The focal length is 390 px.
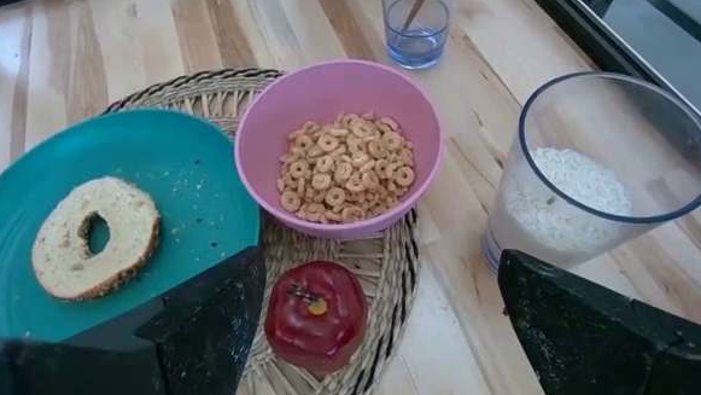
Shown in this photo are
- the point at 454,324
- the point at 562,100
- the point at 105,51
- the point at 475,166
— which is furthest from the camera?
the point at 105,51

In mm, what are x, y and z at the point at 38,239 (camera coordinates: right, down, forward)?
(-254, 34, 312)

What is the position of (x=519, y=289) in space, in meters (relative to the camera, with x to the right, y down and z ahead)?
(0.042, 0.023, 0.096)

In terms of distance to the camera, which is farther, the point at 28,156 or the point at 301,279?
the point at 28,156

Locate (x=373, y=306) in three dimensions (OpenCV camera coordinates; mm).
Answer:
(18, 84, 300)

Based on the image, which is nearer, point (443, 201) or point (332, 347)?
point (332, 347)

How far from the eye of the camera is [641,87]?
209mm

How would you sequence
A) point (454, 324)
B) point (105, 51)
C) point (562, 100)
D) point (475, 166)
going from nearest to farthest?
point (562, 100), point (454, 324), point (475, 166), point (105, 51)

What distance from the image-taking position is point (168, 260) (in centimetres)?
31.9

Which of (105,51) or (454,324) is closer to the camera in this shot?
(454,324)

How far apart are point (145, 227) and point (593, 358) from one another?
31.9 cm

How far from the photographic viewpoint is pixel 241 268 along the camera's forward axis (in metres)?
0.088

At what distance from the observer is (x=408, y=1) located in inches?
13.64

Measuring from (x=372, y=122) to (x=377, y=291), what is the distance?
0.479ft

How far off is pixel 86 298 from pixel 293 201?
0.176m

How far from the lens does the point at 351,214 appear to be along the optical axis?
0.313 meters

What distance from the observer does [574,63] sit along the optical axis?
1.353 ft

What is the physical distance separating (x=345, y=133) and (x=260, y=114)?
7.2cm

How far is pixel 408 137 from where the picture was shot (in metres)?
0.334

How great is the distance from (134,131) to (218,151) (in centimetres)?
9.0

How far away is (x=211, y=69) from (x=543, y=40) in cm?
37.9

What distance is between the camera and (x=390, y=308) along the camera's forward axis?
0.298 meters

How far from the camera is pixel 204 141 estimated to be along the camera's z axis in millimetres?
363
